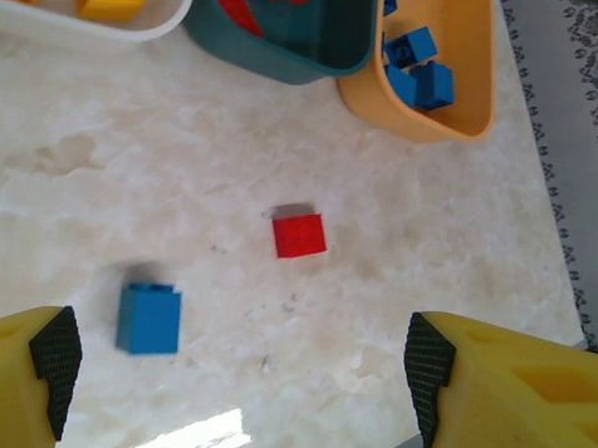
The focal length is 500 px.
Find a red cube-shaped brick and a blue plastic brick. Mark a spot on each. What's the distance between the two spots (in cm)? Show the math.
Red cube-shaped brick: pixel (299, 234), depth ≈ 39.5 cm
Blue plastic brick: pixel (148, 328), depth ≈ 30.6 cm
Gap in the image plane ≈ 11.3 cm
Depth gap = 39.5 - 30.6 = 8.9 cm
Straight-line distance = √(gap in the image plane² + depth gap²) = √(11.3² + 8.9²) = 14.4 cm
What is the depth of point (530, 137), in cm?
63.6
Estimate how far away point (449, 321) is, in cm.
8.3
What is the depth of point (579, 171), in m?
0.672
